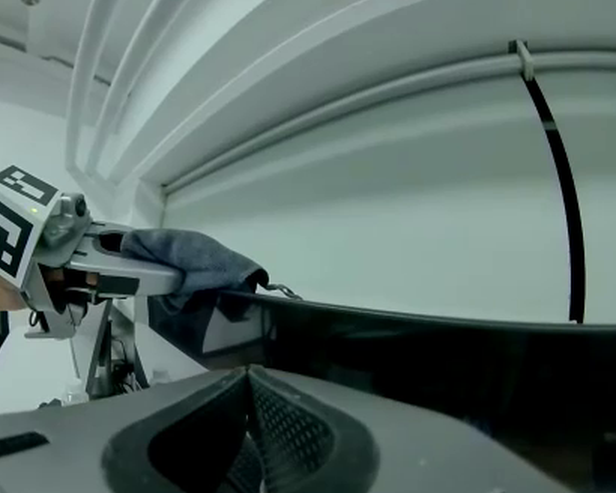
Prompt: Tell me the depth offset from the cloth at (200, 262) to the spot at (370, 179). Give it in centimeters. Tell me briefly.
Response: The spot at (370, 179) is 39.6 centimetres farther back.

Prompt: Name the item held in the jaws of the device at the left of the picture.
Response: It is a bunched grey-blue cloth.

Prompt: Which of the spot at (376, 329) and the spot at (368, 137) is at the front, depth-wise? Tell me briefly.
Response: The spot at (376, 329) is the nearer one.

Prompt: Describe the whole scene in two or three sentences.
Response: In a pale room with pipes running along the top, a gripper with black-and-white markers holds a grey-blue cloth at the edge of a glossy black panel. A black strap hangs down the wall on the right. Dark, textured gripper fingers are visible in the foreground.

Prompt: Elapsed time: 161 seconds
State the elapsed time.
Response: 161 seconds

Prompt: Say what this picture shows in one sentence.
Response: A gripper on the left holds a grey-blue cloth against the edge of a glossy black panel, seen from a camera with its own dark gripper fingers at the bottom.

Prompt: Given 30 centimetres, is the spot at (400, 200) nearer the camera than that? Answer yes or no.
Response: no

